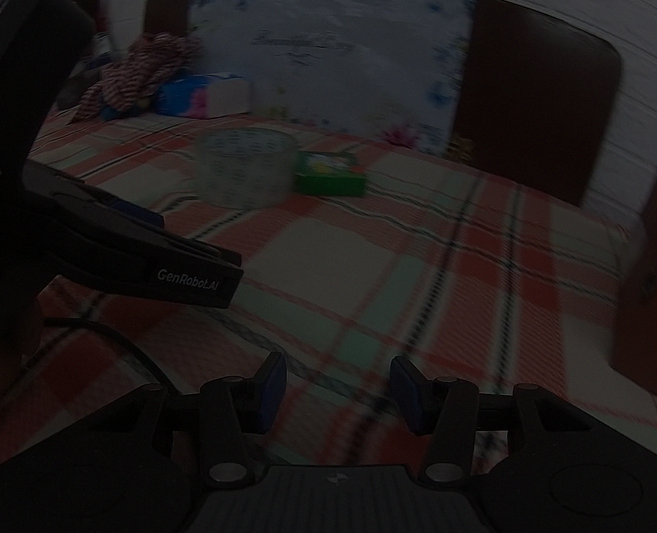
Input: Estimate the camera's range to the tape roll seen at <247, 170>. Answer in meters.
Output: It's 0.261 m away.
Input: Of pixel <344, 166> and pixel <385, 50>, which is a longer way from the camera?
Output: My answer is pixel <385, 50>.
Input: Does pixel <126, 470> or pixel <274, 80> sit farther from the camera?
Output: It's pixel <274, 80>.
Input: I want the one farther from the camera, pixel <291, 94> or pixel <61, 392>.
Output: Pixel <291, 94> is deeper.
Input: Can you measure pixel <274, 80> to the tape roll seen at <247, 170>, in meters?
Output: 0.340 m
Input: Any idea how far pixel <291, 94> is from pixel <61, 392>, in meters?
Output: Close to 0.510 m.
